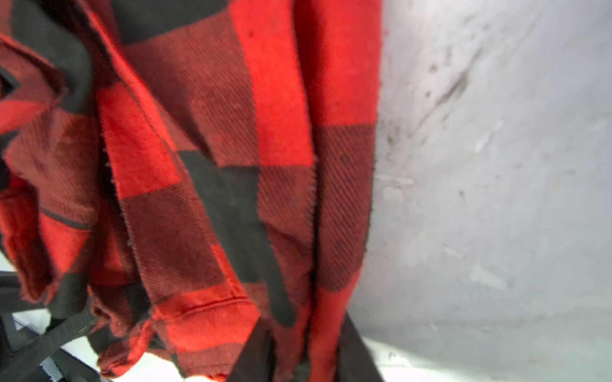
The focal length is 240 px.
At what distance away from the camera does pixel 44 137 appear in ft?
0.242

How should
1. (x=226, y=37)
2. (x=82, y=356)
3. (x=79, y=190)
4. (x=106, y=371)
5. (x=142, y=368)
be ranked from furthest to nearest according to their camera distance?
(x=82, y=356) > (x=142, y=368) > (x=106, y=371) > (x=79, y=190) > (x=226, y=37)

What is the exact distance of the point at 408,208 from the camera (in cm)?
7.4

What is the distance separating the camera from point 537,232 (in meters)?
0.063

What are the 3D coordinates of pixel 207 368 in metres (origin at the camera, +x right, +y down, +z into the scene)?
(-0.044, 0.075, 0.108)

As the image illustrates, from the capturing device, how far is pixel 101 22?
63mm

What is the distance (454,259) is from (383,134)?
42mm

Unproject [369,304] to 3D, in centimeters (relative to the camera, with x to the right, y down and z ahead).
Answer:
(2.4, 4.0, 9.2)

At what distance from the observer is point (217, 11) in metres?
0.058

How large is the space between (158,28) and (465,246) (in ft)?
0.339

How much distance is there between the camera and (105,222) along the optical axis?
96mm

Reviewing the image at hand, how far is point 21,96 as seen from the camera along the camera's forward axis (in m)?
0.070

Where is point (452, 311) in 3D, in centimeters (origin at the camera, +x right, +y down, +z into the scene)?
(4.8, 3.7, 8.0)

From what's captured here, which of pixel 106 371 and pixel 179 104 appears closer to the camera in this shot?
pixel 179 104

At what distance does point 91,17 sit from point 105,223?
0.070 m

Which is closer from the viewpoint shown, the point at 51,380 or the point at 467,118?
the point at 467,118

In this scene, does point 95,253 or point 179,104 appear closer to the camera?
point 179,104

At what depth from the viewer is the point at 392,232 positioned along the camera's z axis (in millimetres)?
79

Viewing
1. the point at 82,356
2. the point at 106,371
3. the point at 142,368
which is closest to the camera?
the point at 106,371

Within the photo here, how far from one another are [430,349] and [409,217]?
49 mm

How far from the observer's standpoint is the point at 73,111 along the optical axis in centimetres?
7.1

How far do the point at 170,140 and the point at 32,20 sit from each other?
0.048 m

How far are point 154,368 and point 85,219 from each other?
17.7 cm
